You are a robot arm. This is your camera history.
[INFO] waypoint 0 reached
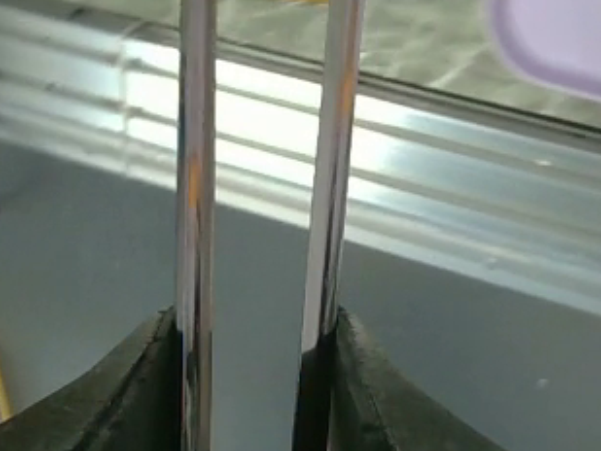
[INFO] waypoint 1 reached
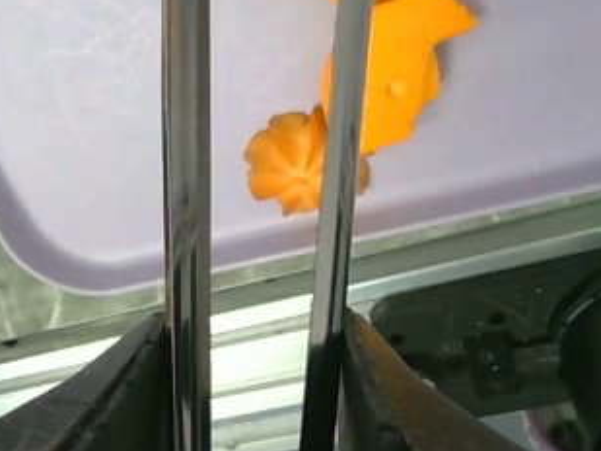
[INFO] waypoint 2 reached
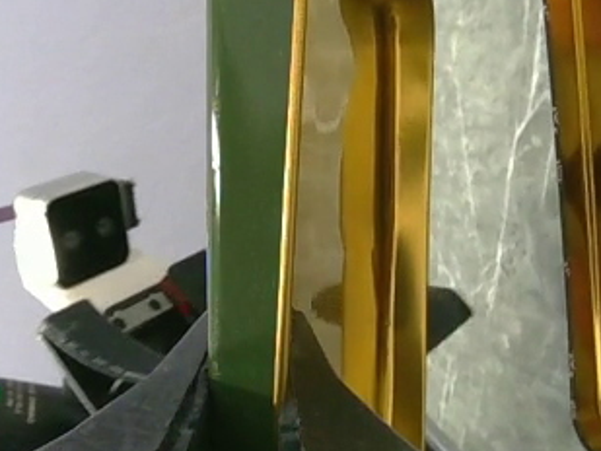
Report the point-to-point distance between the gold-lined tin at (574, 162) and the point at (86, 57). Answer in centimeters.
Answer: 50.8 centimeters
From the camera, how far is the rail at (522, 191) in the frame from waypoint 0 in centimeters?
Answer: 37.8 centimeters
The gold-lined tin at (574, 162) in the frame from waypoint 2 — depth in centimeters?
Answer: 24.3 centimeters
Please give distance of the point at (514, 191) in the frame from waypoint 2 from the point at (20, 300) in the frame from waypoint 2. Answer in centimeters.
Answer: 47.9 centimeters
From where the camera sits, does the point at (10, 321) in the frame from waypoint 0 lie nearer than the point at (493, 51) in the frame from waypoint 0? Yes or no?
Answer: no
